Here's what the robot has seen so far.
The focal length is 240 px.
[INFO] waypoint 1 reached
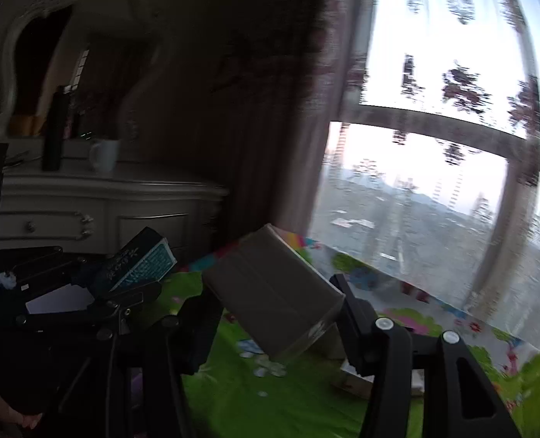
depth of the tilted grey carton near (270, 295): 3.3 in
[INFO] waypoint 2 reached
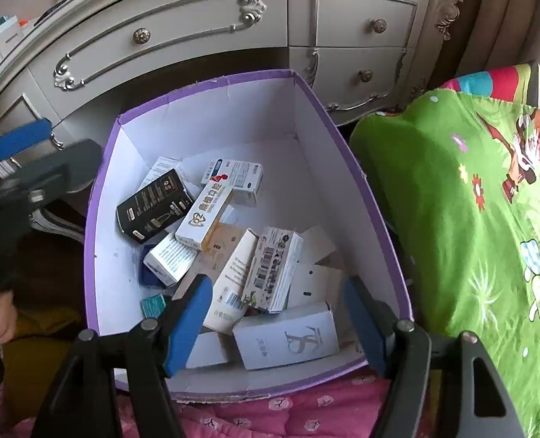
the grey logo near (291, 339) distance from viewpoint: 6.7 in
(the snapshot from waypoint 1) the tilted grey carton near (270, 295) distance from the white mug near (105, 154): 24.8 in
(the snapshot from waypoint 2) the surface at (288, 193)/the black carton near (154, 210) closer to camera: The black carton near (154, 210)
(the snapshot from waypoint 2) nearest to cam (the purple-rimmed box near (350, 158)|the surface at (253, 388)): The surface at (253, 388)
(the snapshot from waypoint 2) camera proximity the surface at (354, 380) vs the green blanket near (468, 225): The green blanket near (468, 225)
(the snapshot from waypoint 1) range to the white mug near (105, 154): 19.5 in
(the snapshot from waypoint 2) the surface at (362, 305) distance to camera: 3.3 in
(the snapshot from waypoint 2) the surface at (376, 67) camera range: 13.7 in
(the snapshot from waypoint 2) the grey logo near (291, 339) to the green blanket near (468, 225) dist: 6.7 in
